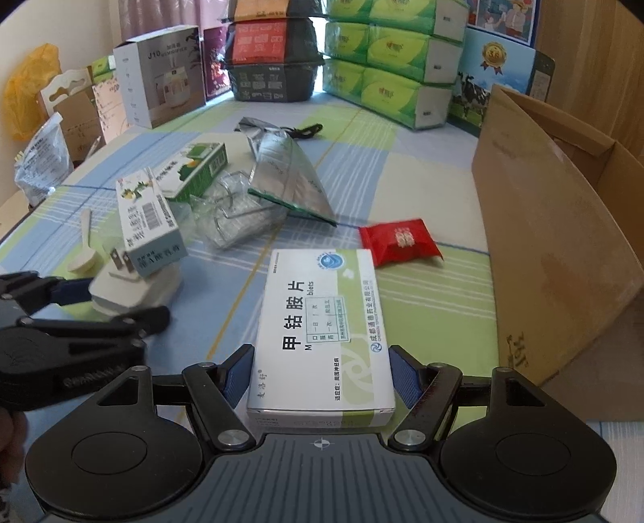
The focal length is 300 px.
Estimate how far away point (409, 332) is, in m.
0.200
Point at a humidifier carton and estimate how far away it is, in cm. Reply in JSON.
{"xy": [161, 75], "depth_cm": 39.4}
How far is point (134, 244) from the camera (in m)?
0.167
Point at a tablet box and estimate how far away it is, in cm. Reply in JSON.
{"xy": [323, 325], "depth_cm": 14.5}
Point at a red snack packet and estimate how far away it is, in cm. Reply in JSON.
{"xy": [398, 243], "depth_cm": 23.5}
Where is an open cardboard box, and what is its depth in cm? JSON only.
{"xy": [556, 226], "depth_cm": 13.1}
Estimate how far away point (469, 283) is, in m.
0.232
